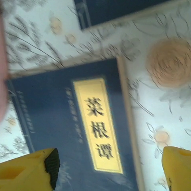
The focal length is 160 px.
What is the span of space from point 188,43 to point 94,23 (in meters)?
0.075

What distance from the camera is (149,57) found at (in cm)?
12.2

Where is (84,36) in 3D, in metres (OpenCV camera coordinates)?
(-0.010, -0.052, 0.138)

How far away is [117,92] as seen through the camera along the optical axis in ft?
0.421

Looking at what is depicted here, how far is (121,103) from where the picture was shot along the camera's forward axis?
0.426 ft

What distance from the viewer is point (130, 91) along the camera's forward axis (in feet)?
0.445

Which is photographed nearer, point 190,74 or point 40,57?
point 190,74

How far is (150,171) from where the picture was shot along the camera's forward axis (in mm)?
150

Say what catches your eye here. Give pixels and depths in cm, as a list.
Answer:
- book [71,131]: 15.8 cm

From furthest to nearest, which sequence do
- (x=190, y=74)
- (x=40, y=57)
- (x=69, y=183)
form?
(x=69, y=183) → (x=40, y=57) → (x=190, y=74)

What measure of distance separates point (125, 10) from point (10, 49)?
0.127 m

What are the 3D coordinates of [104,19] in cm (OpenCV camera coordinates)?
(0.7, -6.0, 12.1)

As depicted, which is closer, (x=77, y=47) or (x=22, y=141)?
(x=77, y=47)

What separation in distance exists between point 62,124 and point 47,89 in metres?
0.038

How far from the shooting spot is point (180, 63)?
0.115 m

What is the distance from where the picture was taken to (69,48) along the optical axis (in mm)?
146

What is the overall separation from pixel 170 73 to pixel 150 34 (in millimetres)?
34

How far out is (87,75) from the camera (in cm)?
13.4
